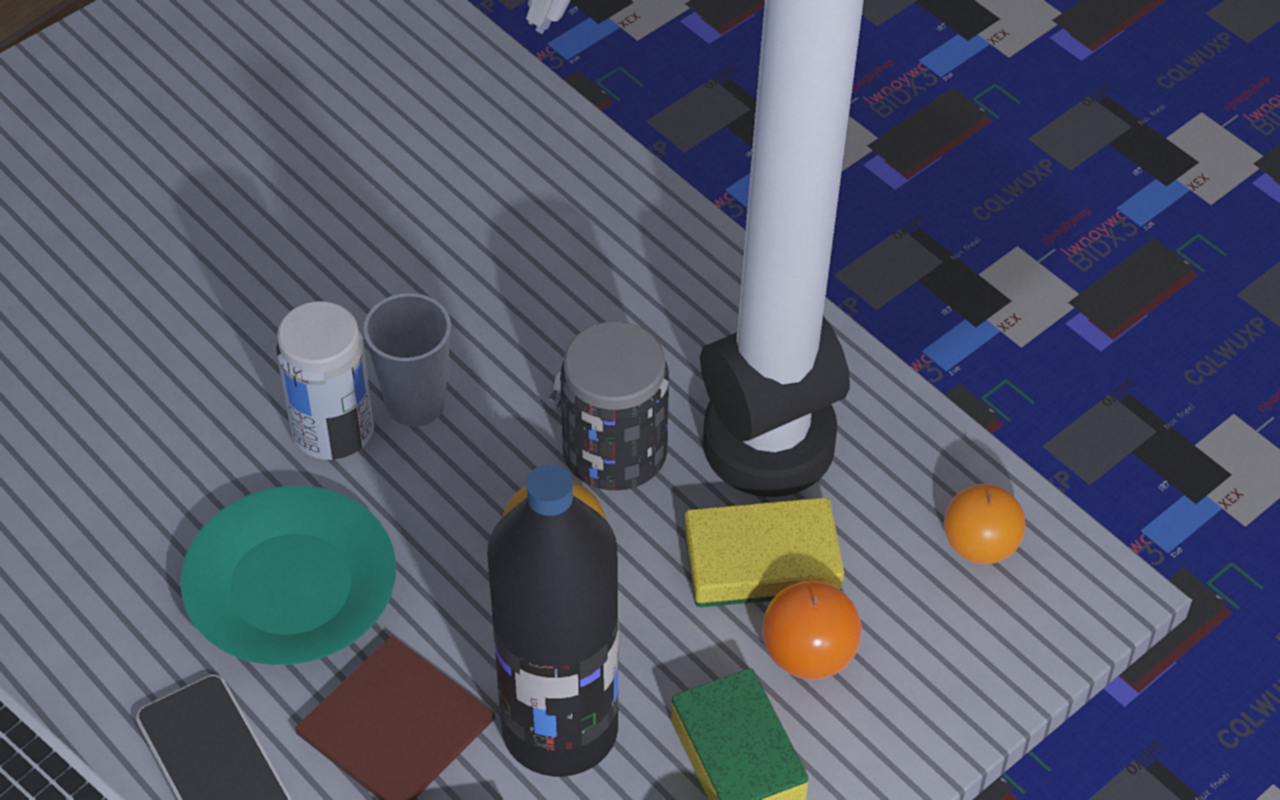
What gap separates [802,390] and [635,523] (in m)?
0.177

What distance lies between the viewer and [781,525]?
193.5 centimetres

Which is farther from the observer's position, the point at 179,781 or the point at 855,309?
the point at 855,309

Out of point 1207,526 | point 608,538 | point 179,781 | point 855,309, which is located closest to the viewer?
point 608,538

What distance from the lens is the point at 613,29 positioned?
3.478 meters

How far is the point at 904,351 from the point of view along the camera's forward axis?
313.0 cm

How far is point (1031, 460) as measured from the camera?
119.17 inches

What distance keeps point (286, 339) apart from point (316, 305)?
4.0 centimetres

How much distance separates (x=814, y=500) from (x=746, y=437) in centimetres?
7.8

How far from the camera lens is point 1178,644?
9.409ft

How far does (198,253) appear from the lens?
2.140 metres

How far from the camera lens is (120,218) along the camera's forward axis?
2.164 meters

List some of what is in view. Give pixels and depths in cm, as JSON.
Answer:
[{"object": "jar", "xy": [614, 406], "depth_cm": 190.0}, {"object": "bottle", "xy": [555, 627], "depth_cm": 166.9}]

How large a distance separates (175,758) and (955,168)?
69.65 inches

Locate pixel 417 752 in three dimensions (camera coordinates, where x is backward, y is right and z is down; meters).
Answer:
(-1.833, -0.164, 0.260)

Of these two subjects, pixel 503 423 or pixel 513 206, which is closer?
pixel 503 423

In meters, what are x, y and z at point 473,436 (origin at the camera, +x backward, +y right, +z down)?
(-2.022, -0.135, 0.030)

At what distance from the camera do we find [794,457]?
196.7 cm
